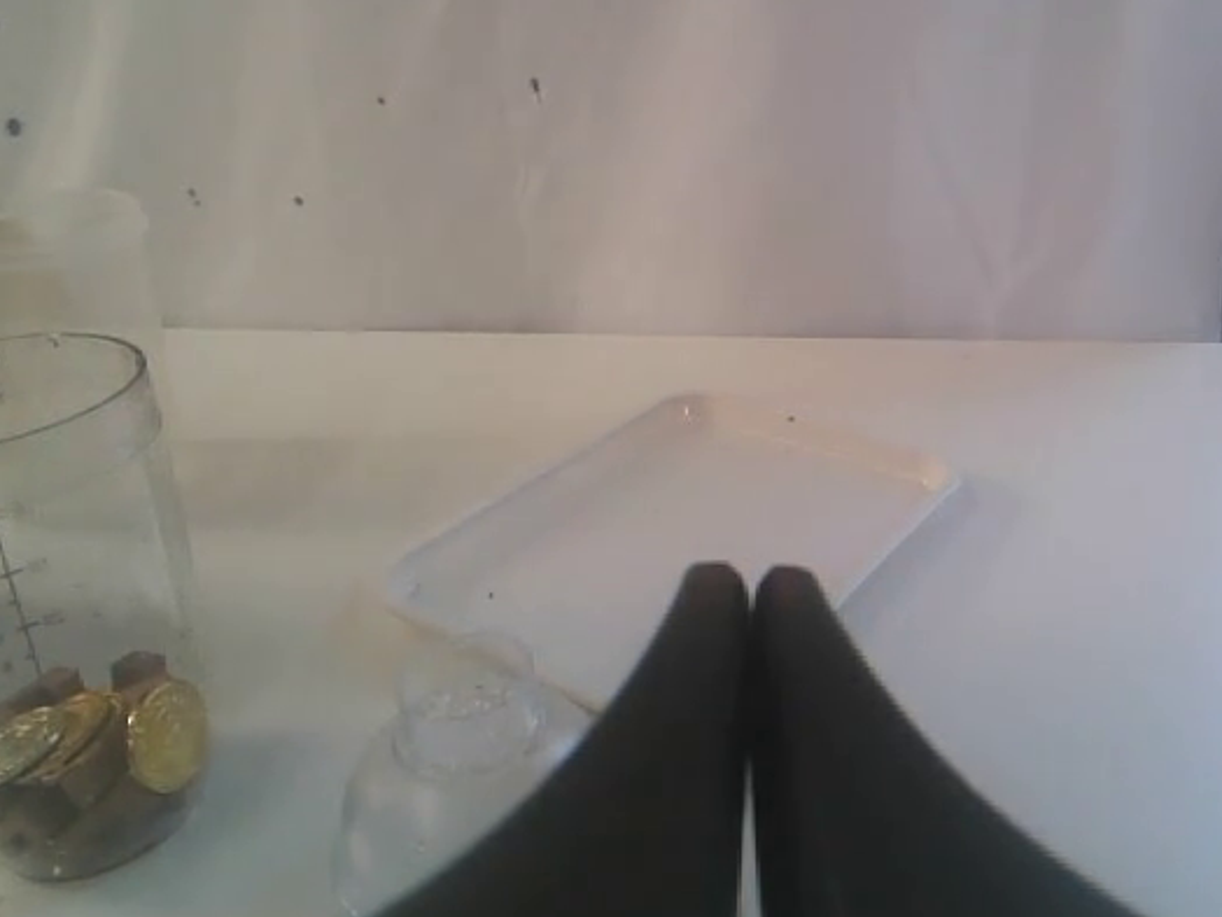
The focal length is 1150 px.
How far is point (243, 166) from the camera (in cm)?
74.3
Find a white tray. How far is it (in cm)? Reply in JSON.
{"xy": [574, 558], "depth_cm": 51.5}
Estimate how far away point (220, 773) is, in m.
0.40
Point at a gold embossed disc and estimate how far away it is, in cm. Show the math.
Location: (164, 726)
Edges: (166, 682), (166, 792)
Size in pixels = 792 - 682 = 110 px
Actual size ≈ 3.5 cm
Depth = focal length · actual size / size in pixels = 1150 · 3.5 / 110 = 36.6 cm
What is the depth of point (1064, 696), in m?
0.42
